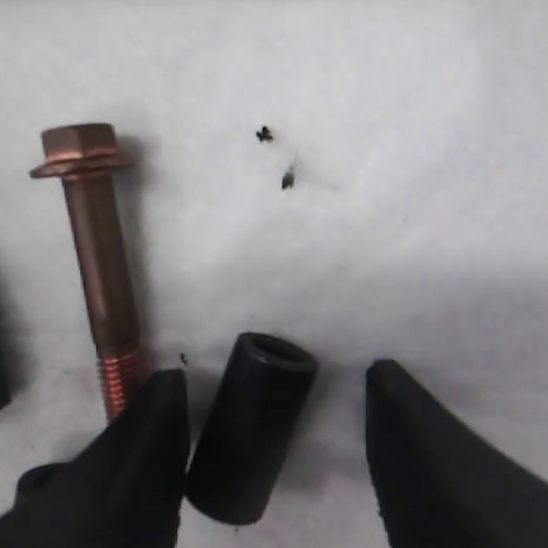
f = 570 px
[request] The black sleeve less wide than 30 millimetres? (yes/no)
[reply] Yes
[request] how far is it the black sleeve @ x=248, y=438 to the copper bolt @ x=99, y=270
No need to be exact. Spell it out.
[reply] Forty-six millimetres
[request] How long is the black sleeve, measured along its longest visible side? No need to be exact. Spell it out.
[reply] Thirty-eight millimetres
